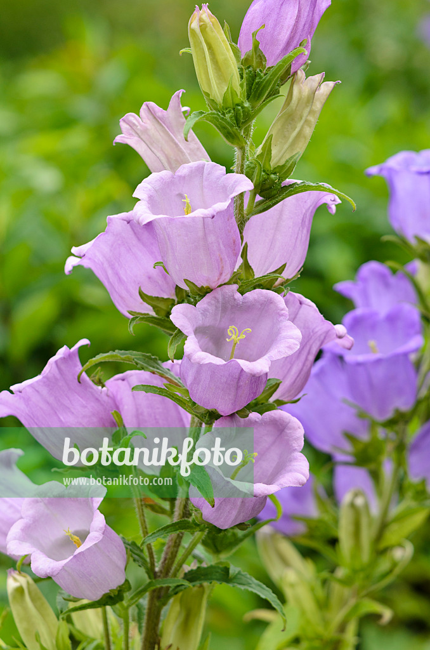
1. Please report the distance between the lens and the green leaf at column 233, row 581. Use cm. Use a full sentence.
The green leaf at column 233, row 581 sits 38.9 centimeters from the camera.
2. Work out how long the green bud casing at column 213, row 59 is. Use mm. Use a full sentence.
The maximum extent of the green bud casing at column 213, row 59 is roughly 39 millimeters.
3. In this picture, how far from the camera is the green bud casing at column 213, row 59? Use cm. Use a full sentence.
In this image, the depth of the green bud casing at column 213, row 59 is roughly 37.4 centimeters.
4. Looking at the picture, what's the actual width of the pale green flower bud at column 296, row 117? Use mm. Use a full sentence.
To fit around the pale green flower bud at column 296, row 117, the fingers should spread 15 millimeters.
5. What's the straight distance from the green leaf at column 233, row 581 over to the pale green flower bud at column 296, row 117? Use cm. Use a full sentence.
The segment joining the green leaf at column 233, row 581 and the pale green flower bud at column 296, row 117 has a length of 17.9 centimeters.
